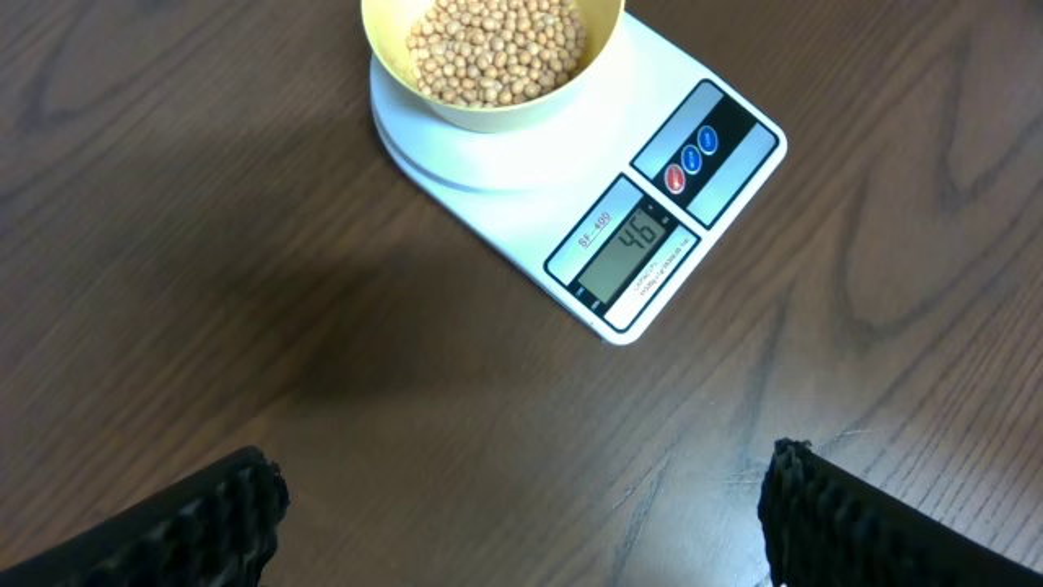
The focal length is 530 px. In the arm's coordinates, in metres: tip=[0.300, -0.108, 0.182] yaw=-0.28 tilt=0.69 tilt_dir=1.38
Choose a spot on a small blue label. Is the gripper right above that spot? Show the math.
Small blue label: pixel (708, 136)
Going straight down, the gripper lands at: (544, 440)
Error right in the image: about 0.088 m
Error up in the image: about 0.160 m
Image right, in the arm's axes = (cos(yaw), sin(yaw)) = (cos(-0.28), sin(-0.28)) = (0.961, -0.276)
Image up, in the arm's axes = (-sin(yaw), cos(yaw)) = (0.276, 0.961)
Move = error right * image right + error up * image up = 0.088 * (0.961, -0.276) + 0.160 * (0.276, 0.961) = (0.129, 0.129) m
Goal = tip + move = (0.300, -0.108) + (0.129, 0.129) = (0.429, 0.021) m
Length of the move = sqrt(0.129^2 + 0.129^2) = 0.182 m
Lined up (within 0.02 m)? 0.182 >= 0.02, so no
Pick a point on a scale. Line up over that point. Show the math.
Scale: pixel (603, 194)
Going straight down, the gripper lands at: (544, 440)
Error right in the image: about 0.032 m
Error up in the image: about 0.126 m
Image right, in the arm's axes = (cos(yaw), sin(yaw)) = (cos(-0.28), sin(-0.28)) = (0.961, -0.276)
Image up, in the arm's axes = (-sin(yaw), cos(yaw)) = (0.276, 0.961)
Move = error right * image right + error up * image up = 0.032 * (0.961, -0.276) + 0.126 * (0.276, 0.961) = (0.066, 0.112) m
Goal = tip + move = (0.300, -0.108) + (0.066, 0.112) = (0.366, 0.004) m
Length of the move = sqrt(0.066^2 + 0.112^2) = 0.130 m
Lined up already (within 0.02 m)? 0.130 >= 0.02, so no
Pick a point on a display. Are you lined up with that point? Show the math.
Display: pixel (628, 250)
Going straight down, the gripper lands at: (544, 440)
Error right in the image: about 0.044 m
Error up in the image: about 0.097 m
Image right, in the arm's axes = (cos(yaw), sin(yaw)) = (cos(-0.28), sin(-0.28)) = (0.961, -0.276)
Image up, in the arm's axes = (-sin(yaw), cos(yaw)) = (0.276, 0.961)
Move = error right * image right + error up * image up = 0.044 * (0.961, -0.276) + 0.097 * (0.276, 0.961) = (0.069, 0.081) m
Goal = tip + move = (0.300, -0.108) + (0.069, 0.081) = (0.369, -0.027) m
Length of the move = sqrt(0.069^2 + 0.081^2) = 0.106 m
Lined up (within 0.02 m)? 0.106 >= 0.02, so no
